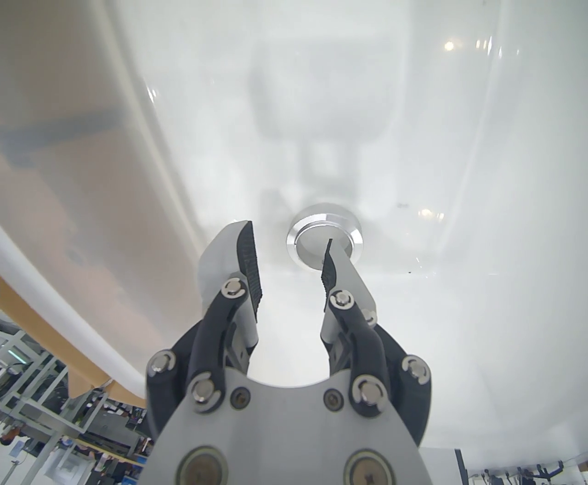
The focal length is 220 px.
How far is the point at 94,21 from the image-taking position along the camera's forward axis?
8.8 cm

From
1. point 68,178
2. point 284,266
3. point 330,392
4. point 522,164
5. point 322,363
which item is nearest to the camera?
point 330,392

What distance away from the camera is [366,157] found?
0.120m

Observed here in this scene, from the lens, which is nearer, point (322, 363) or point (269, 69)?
point (269, 69)

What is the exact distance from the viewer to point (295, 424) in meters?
0.054

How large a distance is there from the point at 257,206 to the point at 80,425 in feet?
15.087

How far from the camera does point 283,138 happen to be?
4.74 inches

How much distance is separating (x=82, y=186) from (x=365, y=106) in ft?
0.445

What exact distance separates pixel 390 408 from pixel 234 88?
14.6cm

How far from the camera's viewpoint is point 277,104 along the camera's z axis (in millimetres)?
111

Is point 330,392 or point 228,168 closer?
point 330,392

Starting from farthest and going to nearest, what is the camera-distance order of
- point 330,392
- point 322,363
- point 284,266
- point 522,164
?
point 322,363 → point 284,266 → point 522,164 → point 330,392

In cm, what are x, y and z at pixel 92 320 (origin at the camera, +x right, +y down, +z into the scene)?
(-8.8, 3.4, 9.5)

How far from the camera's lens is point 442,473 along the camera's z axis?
51.7cm

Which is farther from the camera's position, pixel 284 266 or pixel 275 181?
pixel 284 266

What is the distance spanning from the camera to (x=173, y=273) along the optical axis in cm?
14.4

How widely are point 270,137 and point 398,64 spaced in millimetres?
69

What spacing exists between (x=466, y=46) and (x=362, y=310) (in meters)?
0.122

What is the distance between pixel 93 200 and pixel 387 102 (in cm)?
14.6

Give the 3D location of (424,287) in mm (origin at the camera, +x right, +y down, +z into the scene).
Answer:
(103, 31, 161)

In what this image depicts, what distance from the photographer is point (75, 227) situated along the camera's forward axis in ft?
0.288

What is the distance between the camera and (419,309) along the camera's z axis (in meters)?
0.175

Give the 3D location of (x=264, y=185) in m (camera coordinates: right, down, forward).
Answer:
(-0.014, -0.038, 0.138)
